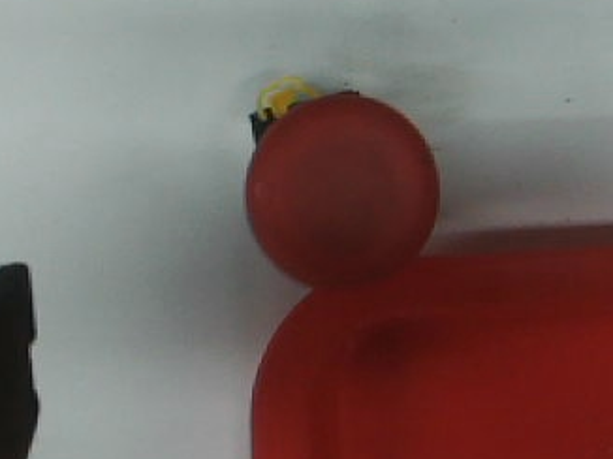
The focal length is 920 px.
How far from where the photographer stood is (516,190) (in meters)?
0.255

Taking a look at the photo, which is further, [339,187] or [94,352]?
[94,352]

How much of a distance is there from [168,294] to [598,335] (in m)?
0.120

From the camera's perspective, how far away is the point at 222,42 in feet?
0.816

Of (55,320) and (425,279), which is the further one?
(55,320)

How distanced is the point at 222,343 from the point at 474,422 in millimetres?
73

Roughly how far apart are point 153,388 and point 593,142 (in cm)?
13.8

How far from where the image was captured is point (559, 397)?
26.5 centimetres

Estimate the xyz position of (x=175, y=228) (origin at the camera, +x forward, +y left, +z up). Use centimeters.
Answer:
(25.4, 3.5, 0.0)

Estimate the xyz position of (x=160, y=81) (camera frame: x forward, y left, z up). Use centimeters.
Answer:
(24.9, 4.0, 4.0)

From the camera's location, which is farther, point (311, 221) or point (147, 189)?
point (147, 189)

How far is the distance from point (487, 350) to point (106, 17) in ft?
0.455

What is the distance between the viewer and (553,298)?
0.757 ft

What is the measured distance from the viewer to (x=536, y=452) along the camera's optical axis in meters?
0.266

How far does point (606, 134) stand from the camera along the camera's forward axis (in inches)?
10.07

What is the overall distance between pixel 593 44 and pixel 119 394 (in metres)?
0.162

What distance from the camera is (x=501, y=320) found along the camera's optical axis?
257 mm

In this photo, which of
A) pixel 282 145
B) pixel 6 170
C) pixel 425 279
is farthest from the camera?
pixel 6 170

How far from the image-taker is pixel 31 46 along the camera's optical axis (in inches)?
9.65

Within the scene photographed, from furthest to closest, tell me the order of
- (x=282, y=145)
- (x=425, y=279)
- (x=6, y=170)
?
(x=6, y=170), (x=425, y=279), (x=282, y=145)

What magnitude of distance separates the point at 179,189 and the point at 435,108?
7.4cm

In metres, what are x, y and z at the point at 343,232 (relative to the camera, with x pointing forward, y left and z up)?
(0.181, -0.007, -0.001)

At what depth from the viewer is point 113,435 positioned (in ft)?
0.848
